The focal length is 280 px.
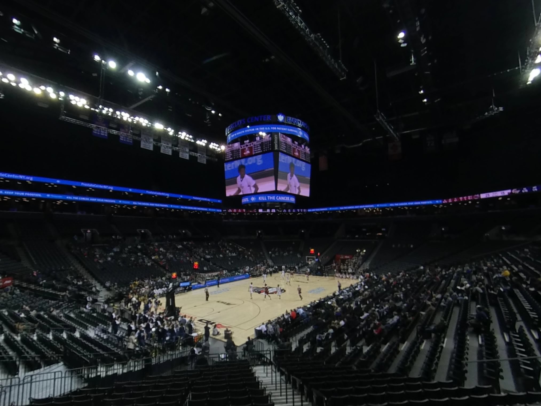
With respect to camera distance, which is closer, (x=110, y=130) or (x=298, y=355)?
(x=298, y=355)

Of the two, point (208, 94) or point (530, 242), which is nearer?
point (208, 94)

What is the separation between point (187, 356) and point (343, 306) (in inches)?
323

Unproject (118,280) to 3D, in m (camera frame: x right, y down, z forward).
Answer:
(-12.34, 6.28, 22.15)

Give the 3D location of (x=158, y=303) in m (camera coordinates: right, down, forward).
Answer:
(-7.33, 6.51, 17.96)

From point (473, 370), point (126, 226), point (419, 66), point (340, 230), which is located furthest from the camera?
point (340, 230)

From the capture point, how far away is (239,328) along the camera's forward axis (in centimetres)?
1518

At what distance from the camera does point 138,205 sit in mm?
34439

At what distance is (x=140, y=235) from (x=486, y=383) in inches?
1330

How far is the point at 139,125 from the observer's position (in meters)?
21.1

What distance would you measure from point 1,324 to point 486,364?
14456 mm

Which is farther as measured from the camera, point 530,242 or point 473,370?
point 530,242

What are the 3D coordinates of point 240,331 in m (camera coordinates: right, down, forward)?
(-1.62, 6.66, 14.73)

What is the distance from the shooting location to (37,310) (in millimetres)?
12553

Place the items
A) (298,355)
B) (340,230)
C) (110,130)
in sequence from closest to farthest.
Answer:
(298,355), (110,130), (340,230)

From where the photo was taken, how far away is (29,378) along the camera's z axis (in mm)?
6665

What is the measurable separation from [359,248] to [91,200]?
33.6 m

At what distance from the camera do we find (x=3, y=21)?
37.3ft

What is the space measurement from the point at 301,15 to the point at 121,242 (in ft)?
89.1

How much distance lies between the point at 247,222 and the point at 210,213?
6629 millimetres

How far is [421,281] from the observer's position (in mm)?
19526

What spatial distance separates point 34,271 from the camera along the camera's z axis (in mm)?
19237

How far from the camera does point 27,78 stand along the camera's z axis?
14.9 meters
